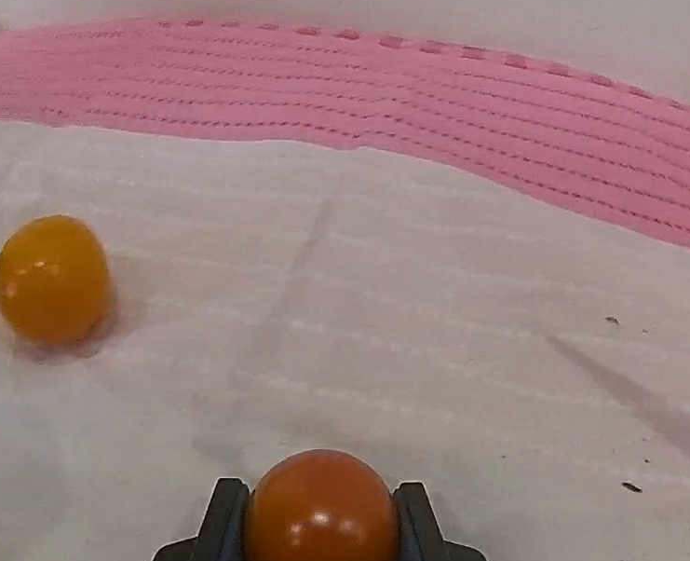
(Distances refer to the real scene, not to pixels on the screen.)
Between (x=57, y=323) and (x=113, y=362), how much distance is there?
0.064 ft

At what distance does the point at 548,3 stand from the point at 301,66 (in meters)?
0.155

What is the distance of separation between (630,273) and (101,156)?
21.8cm

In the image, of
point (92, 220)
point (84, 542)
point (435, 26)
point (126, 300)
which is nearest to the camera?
point (84, 542)

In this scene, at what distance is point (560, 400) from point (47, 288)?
14.3 cm

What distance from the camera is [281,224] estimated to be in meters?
0.195

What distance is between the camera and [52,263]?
5.49 inches

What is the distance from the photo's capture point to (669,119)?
0.286 m

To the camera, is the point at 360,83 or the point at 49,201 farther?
the point at 360,83

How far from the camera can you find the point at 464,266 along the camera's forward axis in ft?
0.604

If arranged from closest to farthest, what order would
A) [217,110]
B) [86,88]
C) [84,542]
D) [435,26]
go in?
1. [84,542]
2. [217,110]
3. [86,88]
4. [435,26]

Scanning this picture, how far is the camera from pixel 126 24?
354mm

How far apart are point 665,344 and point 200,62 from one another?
270 millimetres

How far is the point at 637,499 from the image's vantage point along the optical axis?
0.126 m

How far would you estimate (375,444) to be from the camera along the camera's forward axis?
0.136 metres

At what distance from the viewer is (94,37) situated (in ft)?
1.118

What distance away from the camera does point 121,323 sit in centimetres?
16.0

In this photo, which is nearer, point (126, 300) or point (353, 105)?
point (126, 300)

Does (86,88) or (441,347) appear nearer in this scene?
(441,347)

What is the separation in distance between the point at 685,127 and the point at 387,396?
0.864 ft

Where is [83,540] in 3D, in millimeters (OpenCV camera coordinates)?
(-60, 58, 112)

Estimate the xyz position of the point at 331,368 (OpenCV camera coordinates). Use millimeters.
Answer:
(-3, 23, 152)

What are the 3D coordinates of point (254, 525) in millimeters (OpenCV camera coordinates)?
(-17, 46, 100)
